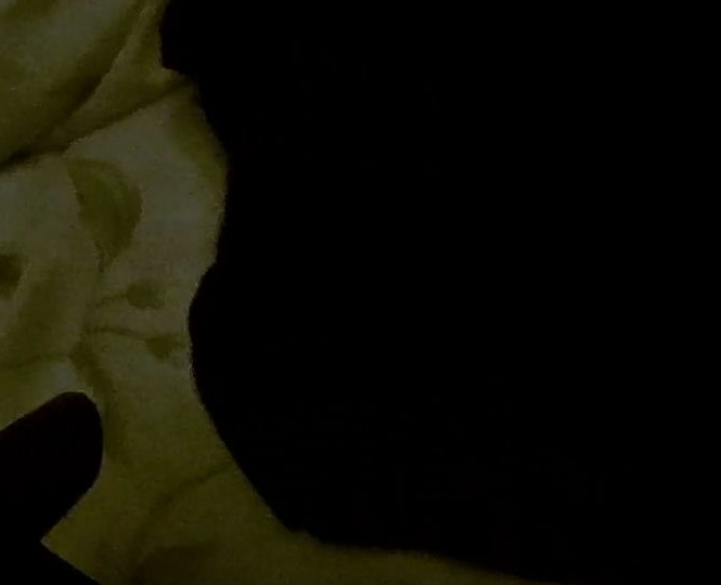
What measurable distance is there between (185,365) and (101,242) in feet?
0.162

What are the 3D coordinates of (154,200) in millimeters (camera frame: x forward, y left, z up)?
(245, 64, 28)

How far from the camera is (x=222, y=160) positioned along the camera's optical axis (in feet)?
0.795

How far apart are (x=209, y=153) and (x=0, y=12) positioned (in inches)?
3.31

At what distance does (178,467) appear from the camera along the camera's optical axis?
239 millimetres

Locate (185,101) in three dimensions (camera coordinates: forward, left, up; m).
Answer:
(0.248, 0.055, 0.060)

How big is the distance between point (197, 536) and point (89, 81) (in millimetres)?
149

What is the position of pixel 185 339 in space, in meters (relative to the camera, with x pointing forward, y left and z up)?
(0.240, 0.052, -0.015)

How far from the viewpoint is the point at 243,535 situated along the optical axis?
23.2 cm

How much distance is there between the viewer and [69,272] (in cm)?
25.1

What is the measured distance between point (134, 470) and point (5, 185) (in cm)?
10.6

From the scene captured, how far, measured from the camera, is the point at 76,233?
9.90 inches

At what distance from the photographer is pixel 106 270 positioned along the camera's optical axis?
9.78 inches

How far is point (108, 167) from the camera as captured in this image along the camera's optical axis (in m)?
0.250

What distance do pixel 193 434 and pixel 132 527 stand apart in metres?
0.036

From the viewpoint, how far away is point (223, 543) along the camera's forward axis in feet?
0.760

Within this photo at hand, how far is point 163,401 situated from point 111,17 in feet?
0.402

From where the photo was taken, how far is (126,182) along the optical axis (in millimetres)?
248
